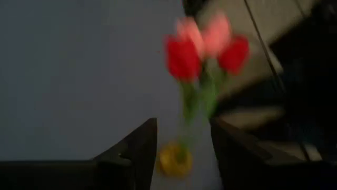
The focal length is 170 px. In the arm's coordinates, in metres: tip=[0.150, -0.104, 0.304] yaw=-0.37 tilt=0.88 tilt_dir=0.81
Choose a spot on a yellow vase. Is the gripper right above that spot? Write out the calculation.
Yellow vase: at (173, 159)
Where the gripper would land: (114, 162)
Gap right in the picture: about 0.104 m
Gap up in the picture: about 0.004 m
Picture right, in the arm's axes = (cos(yaw), sin(yaw)) = (cos(-0.37), sin(-0.37)) = (0.932, -0.362)
Picture up, in the arm's axes = (-sin(yaw), cos(yaw)) = (0.362, 0.932)
Move = gap right * picture right + gap up * picture up = 0.104 * (0.932, -0.362) + 0.004 * (0.362, 0.932) = (0.098, -0.034) m
New position = tip + move = (0.150, -0.104) + (0.098, -0.034) = (0.248, -0.138) m
Distance to move = sqrt(0.098^2 + (-0.034)^2) = 0.104 m
Lined up (within 0.02 m)? 0.104 >= 0.02, so no
